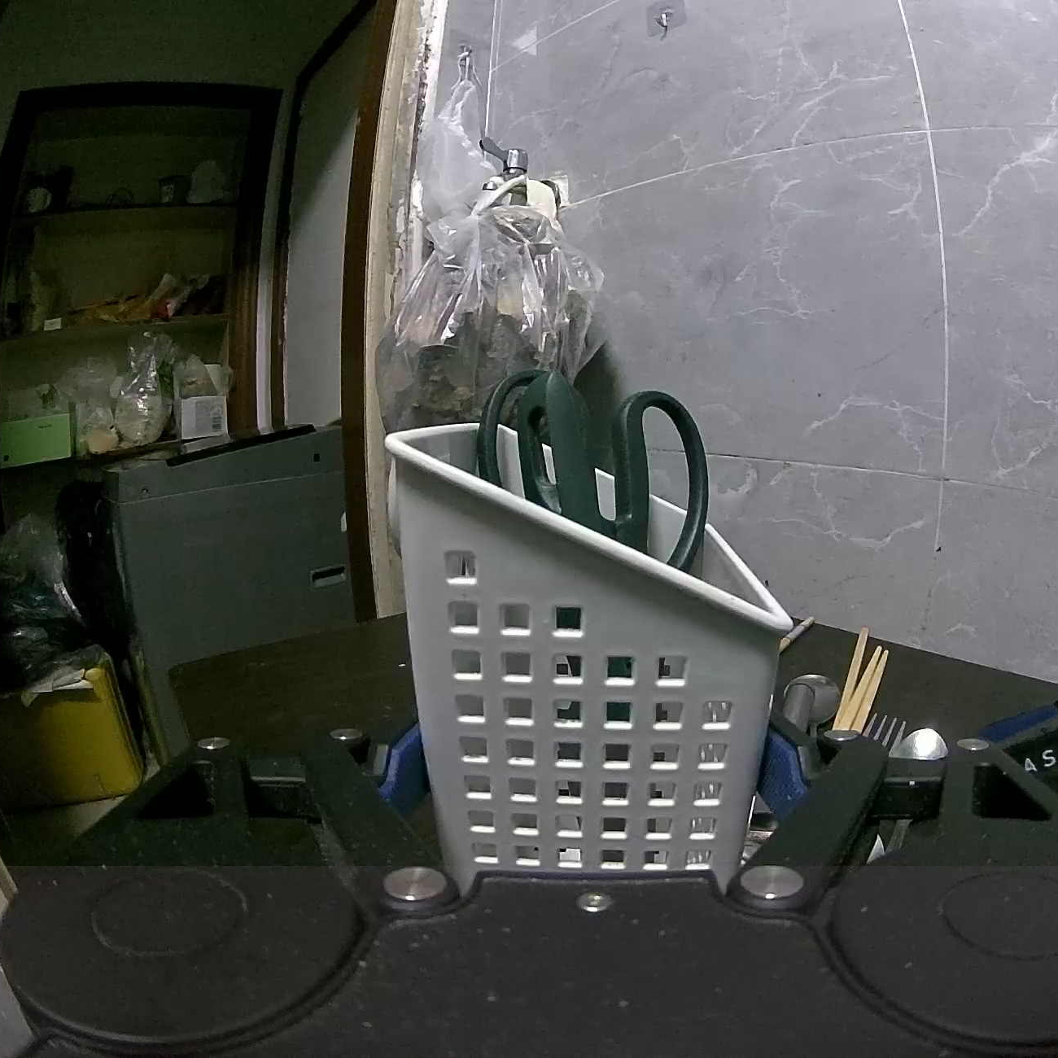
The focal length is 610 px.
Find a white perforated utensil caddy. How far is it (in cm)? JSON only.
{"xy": [594, 688], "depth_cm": 11.1}
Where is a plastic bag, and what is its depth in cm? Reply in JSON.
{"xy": [504, 295], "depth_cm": 50.4}
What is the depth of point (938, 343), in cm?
40.0
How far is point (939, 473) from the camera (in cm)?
42.2
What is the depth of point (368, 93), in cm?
67.4
